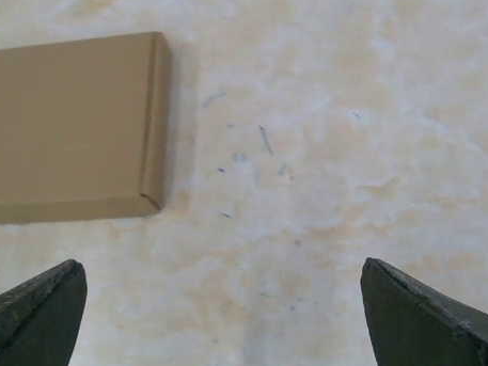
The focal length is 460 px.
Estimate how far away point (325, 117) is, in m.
0.331
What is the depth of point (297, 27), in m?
0.356
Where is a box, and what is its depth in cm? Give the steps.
Position in the image: (37, 143)
Edge pixels: (27, 47), (37, 221)
Size in the image = sqrt((37 - 27)**2 + (221 - 47)**2) = 174 px
Actual size ~ 13.6 cm
Distance from the camera = focal length * actual size / size in the image = 460 * 13.6 / 174 = 36.0 cm
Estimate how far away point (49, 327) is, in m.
0.118
